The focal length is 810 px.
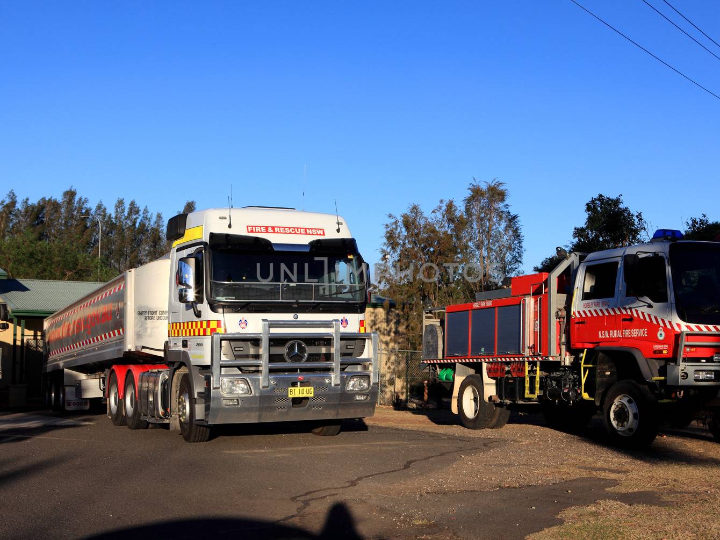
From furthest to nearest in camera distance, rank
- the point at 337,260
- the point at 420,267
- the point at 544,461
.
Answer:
the point at 420,267 → the point at 337,260 → the point at 544,461

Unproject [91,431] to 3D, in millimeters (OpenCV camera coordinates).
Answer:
(-5341, 3214, 16296)

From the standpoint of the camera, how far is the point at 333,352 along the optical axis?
1300 centimetres

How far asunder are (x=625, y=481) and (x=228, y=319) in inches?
242

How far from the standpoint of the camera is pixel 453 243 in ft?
87.8

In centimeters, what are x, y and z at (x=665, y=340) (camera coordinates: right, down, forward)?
(442, 102, 1168)

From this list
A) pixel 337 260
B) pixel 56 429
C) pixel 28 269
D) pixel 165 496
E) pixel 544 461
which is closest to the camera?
pixel 165 496

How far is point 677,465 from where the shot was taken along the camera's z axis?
10829 mm

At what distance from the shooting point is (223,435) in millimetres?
14848

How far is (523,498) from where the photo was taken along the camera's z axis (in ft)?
28.2

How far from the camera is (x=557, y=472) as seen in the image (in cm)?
1038

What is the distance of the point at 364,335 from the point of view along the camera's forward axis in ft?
44.0

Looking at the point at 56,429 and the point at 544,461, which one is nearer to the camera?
the point at 544,461

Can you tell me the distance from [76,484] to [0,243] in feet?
170

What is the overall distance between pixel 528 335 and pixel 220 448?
5.78m

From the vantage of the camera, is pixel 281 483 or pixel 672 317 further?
pixel 672 317

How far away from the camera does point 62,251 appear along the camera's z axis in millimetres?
59469

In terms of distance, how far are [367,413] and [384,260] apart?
13.9 m

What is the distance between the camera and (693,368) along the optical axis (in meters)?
11.4

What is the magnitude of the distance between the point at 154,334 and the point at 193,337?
2.32 metres

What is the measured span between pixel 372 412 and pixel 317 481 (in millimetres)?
3761

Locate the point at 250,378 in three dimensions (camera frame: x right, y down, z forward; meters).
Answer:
(-1.66, 1.64, 12.37)
